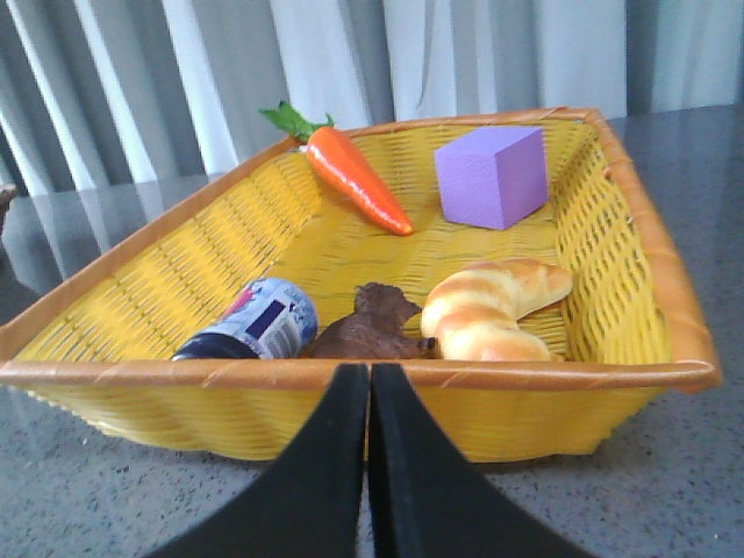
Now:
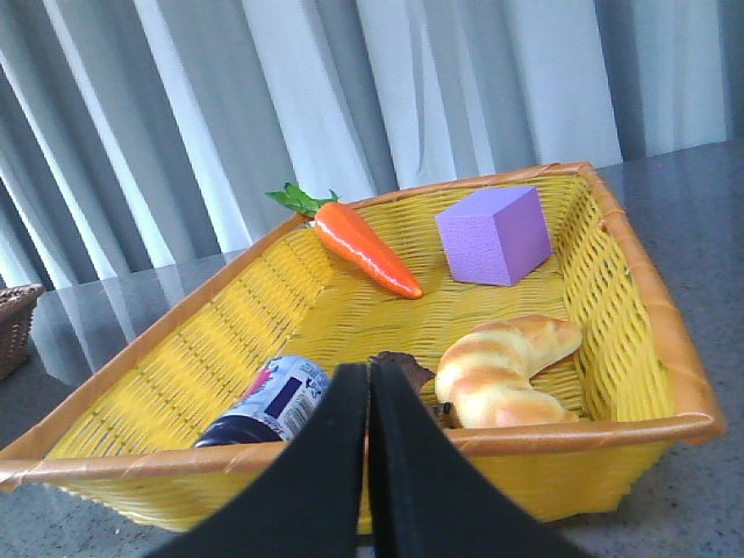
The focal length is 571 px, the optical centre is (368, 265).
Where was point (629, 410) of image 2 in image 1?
[618, 357]
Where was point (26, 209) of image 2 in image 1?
[6, 112]
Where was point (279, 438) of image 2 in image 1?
[258, 358]
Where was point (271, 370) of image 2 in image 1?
[254, 291]
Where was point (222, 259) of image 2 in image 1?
[206, 179]
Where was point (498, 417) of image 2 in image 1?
[483, 355]
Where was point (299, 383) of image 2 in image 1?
[282, 306]
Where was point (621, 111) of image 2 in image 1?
[632, 61]
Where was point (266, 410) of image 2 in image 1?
[247, 330]
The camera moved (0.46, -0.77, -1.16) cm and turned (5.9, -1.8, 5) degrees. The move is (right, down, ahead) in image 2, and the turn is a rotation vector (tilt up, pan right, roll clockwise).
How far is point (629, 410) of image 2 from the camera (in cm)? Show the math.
Match in image 1: (618, 357)
Lens distortion: small
With the camera's turn undone = (618, 357) rotated by (-5.9, 1.8, -5) degrees = (655, 396)
Shift in x = 655 - 629 = 26 px
Pixels from centre = 655 - 368 = 287 px
Depth = (focal length * move right - pixels from centre * move ahead) / shift = (571 * 0.46 - 287 * (-1.16)) / 26 = (262.66 - (-332.92)) / 26 = 595.58 / 26 = 22.9 cm
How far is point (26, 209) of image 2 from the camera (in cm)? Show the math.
Match in image 1: (6, 112)
Lens distortion: small
With the camera's turn undone = (6, 112) rotated by (-5.9, 1.8, -5) degrees = (28, 206)
Shift in y = 206 - 209 = -3 px, too small to triangulate
Estimated depth ≈ 83.3 cm
